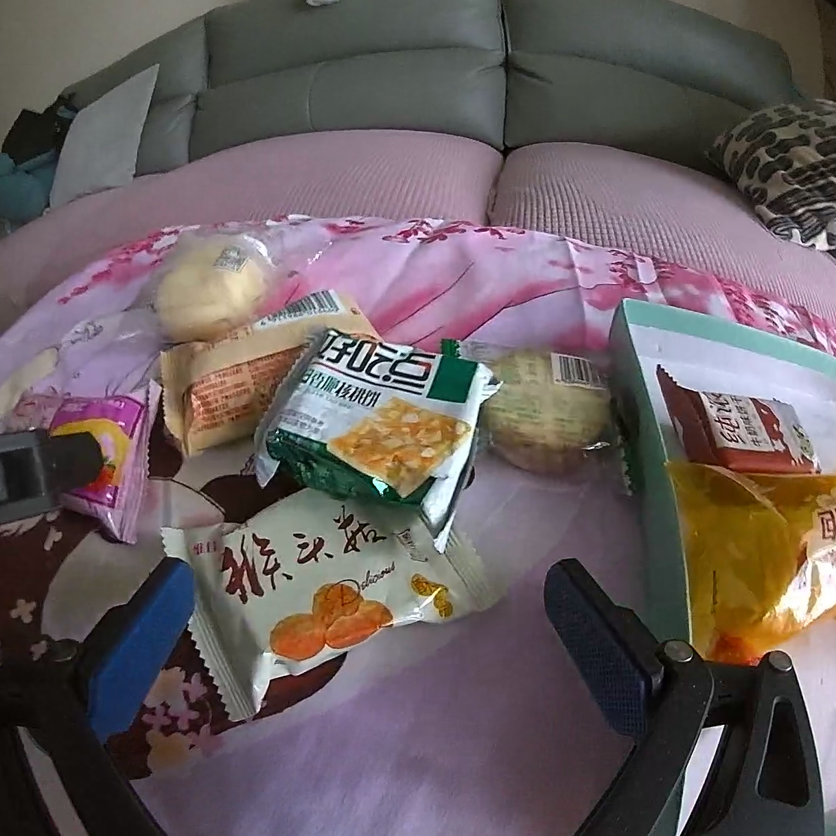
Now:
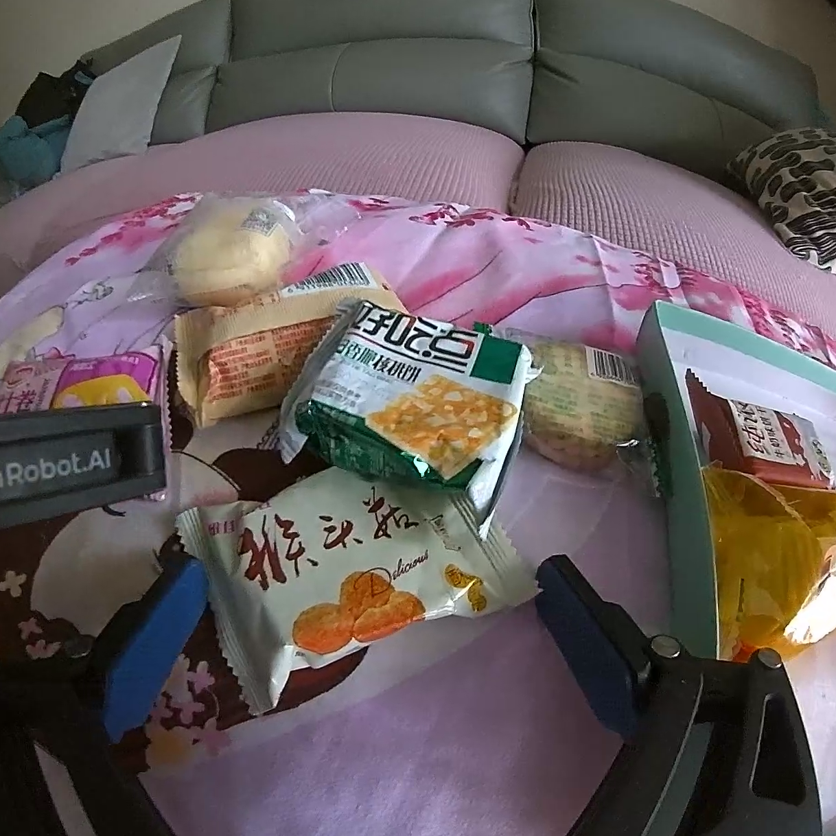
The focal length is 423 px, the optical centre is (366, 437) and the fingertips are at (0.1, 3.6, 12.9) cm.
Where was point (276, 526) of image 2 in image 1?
[253, 544]
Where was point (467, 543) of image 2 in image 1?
[433, 554]
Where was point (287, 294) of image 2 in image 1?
[261, 326]
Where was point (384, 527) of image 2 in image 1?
[353, 542]
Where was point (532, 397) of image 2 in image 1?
[495, 409]
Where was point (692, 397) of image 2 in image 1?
[665, 392]
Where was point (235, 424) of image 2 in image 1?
[222, 452]
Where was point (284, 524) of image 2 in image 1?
[261, 542]
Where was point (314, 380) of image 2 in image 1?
[281, 410]
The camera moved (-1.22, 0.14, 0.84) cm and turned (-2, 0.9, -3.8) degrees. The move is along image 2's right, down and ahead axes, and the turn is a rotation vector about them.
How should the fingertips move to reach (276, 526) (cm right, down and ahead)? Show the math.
Same point in image 1: (253, 544)
Lens distortion: small
Corrected for the turn = (253, 544) rotated by (2, -0.9, 3.8) degrees = (240, 521)
Disparity in x = 240 - 276 = -36 px
Pixels from centre = 240 - 366 = -126 px
Depth = (focal length * move right - pixels from centre * move ahead) / disparity = (423 * (-1.22) - (-126) * 0.84) / (-36) = (-516.06 - (-105.84)) / (-36) = -410.22 / (-36) = 11.4 cm
Right of the camera = (x - centre x) * depth / focal length = (276 - 366) * 11.4 / 423 = -2.4 cm
Down from the camera = (y - centre y) * depth / focal length = (526 - 437) * 11.4 / 423 = 2.4 cm
From the fingertips = (right, down, depth) - fingertips = (-2.4, 2.4, 11.4) - (0.1, 3.6, 12.9) = (-2.5, -1.2, -1.5) cm
Between the fingers? maybe
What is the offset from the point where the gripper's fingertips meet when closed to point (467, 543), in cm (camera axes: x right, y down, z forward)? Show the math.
Same point in image 1: (433, 554)
Lens distortion: small
Corrected for the turn = (433, 554) rotated by (2, -0.9, 3.8) degrees = (418, 542)
Disparity in x = 418 - 467 = -49 px
Pixels from centre = 418 - 366 = 52 px
Depth = (focal length * move right - pixels from centre * move ahead) / disparity = (423 * (-1.22) - 52 * 0.84) / (-49) = (-516.06 - 43.68) / (-49) = -559.74 / (-49) = 11.4 cm
Right of the camera: about 2.9 cm
Down from the camera: about 3.0 cm
From the fingertips = (right, down, depth) - fingertips = (2.9, 3.0, 11.4) - (0.1, 3.6, 12.9) = (2.8, -0.6, -1.5) cm
Between the fingers? maybe
